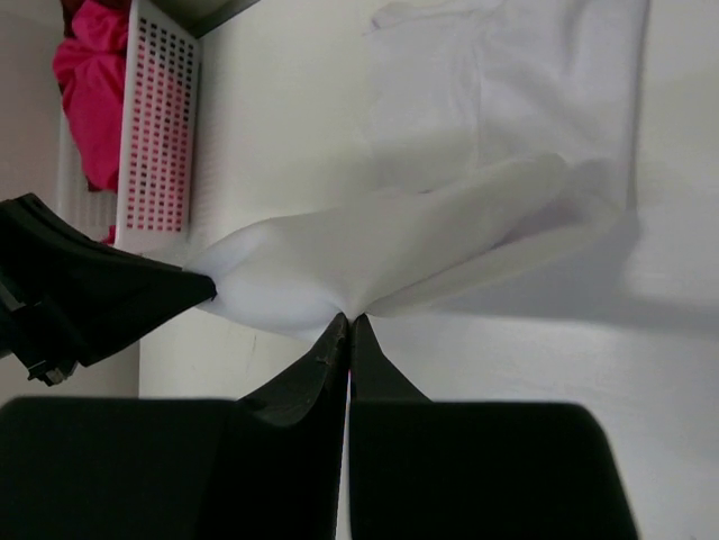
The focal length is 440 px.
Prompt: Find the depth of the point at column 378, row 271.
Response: Close to 19.9 centimetres.

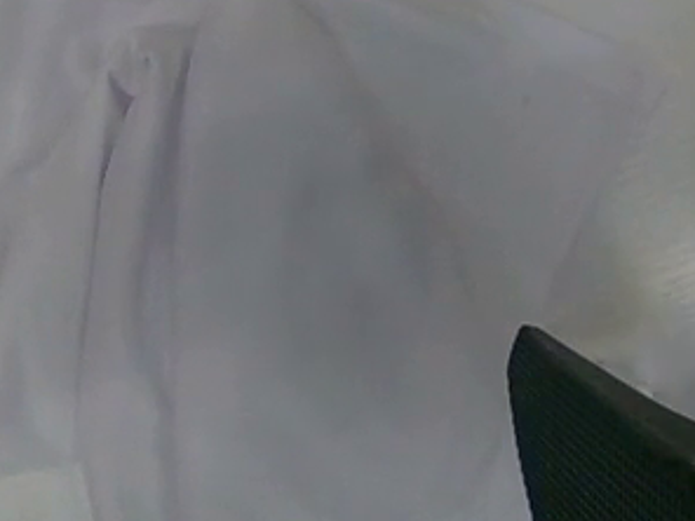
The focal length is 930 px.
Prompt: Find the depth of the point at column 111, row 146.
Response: Close to 32.4 centimetres.

